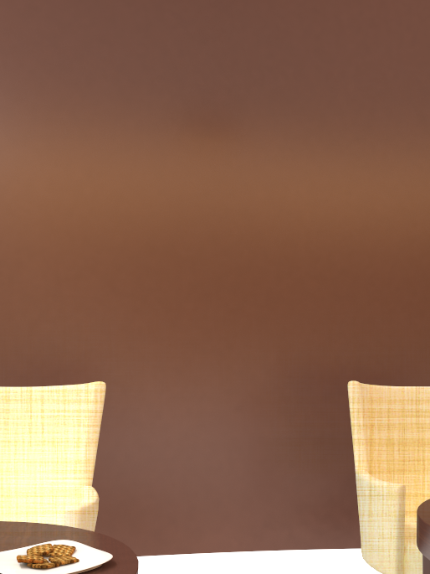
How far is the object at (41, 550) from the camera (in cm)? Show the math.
Edges: (26, 549), (53, 549)
True size ≈ 6.1 cm
Size in pixels = 53 − 26 = 27 px
Focal length ≈ 740 px
Depth = focal length × true size / size in pixels = 740 × 6.1 / 27 = 167.2 cm
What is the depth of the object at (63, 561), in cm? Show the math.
Edges: (48, 562), (78, 559)
True size ≈ 6.5 cm
Size in pixels = √((78 − 48)² + (562 − 559)²) = 30 px
Depth = focal length × true size / size in pixels = 740 × 6.5 / 30 = 160.3 cm
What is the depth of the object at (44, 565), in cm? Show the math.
Edges: (30, 567), (57, 565)
True size ≈ 5.7 cm
Size in pixels = √((57 − 30)² + (567 − 565)²) = 27 px
Depth = focal length × true size / size in pixels = 740 × 5.7 / 27 = 156.2 cm
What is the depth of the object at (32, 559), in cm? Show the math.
Edges: (16, 559), (45, 559)
True size ≈ 6.1 cm
Size in pixels = 45 − 16 = 29 px
Depth = focal length × true size / size in pixels = 740 × 6.1 / 29 = 155.7 cm
